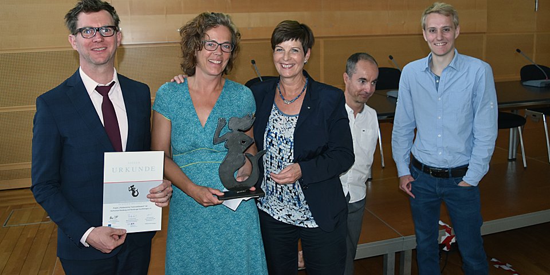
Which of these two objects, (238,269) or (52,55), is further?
(52,55)

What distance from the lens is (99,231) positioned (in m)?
1.85

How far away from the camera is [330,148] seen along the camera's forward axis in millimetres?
2273

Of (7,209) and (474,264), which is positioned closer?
(474,264)

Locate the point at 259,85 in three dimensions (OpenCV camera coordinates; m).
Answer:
(-0.08, -0.25, 2.37)

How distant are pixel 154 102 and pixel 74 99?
1.23 feet

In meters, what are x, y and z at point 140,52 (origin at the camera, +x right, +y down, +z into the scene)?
(-1.64, -1.03, 5.89)

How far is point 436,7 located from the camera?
106 inches

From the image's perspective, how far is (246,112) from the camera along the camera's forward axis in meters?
2.22

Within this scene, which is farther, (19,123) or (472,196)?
(19,123)

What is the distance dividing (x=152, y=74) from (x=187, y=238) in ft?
13.7

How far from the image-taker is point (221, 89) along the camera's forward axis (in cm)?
222

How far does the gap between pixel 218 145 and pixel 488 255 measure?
284 centimetres

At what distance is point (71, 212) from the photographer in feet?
5.97

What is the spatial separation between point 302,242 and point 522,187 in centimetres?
316

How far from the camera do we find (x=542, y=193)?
14.5ft

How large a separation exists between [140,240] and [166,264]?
0.26 m

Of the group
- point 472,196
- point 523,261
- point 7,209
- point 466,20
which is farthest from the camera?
point 466,20

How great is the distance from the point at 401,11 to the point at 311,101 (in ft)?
17.0

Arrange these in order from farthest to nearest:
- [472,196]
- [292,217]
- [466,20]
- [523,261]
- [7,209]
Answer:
[466,20], [7,209], [523,261], [472,196], [292,217]

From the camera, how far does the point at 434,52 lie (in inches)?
107

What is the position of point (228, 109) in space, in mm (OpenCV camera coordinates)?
(-206, -124, 2172)

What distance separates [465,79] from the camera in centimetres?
264
